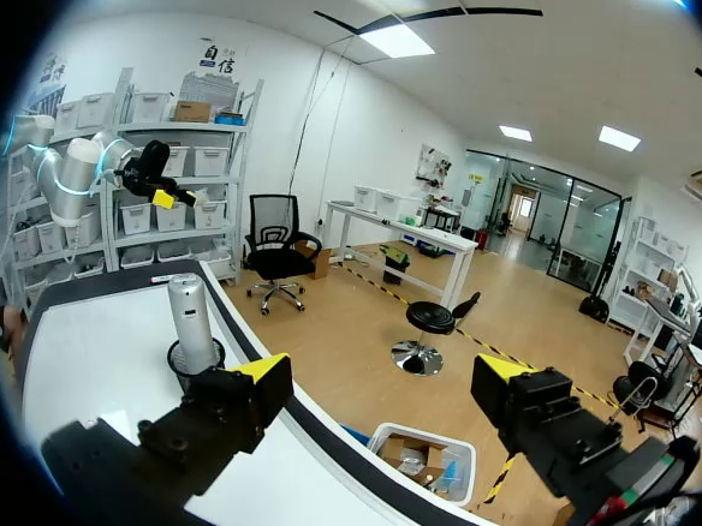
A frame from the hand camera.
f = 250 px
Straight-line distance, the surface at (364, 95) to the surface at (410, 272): 2.61m.
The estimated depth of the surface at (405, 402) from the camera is 1.27m.
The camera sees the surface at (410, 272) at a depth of 3.44m.
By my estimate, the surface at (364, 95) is 3.00m from the camera.
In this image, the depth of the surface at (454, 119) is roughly 4.28m.
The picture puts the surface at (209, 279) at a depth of 0.68m.
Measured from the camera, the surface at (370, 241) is 4.22m away.
